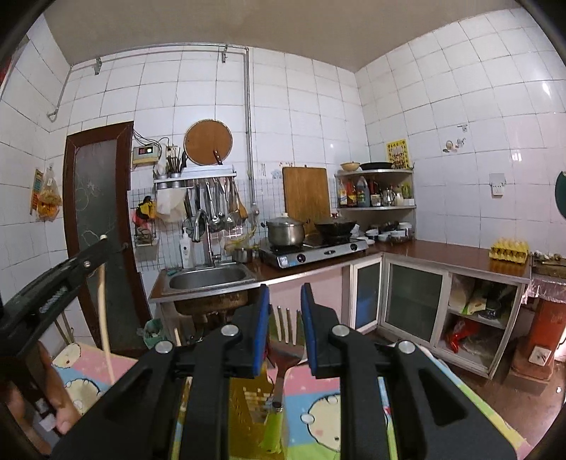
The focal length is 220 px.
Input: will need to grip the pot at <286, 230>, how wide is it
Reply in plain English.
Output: The pot at <286, 230>: about 24.8 cm.
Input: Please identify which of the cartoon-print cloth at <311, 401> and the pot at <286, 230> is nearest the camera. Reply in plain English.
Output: The cartoon-print cloth, it seems.
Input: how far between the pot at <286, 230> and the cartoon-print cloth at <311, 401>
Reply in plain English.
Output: Around 107.5 cm, point to point.
